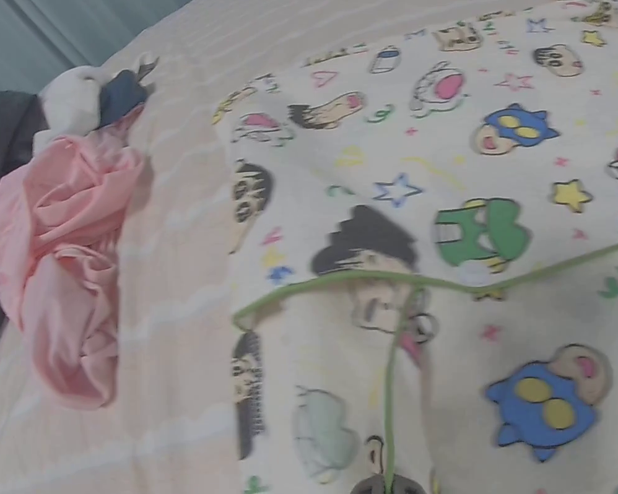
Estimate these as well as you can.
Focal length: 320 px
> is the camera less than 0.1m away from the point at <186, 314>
No
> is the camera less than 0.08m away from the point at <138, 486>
No
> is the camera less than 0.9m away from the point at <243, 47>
Yes
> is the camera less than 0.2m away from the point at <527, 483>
Yes
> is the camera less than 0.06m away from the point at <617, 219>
No
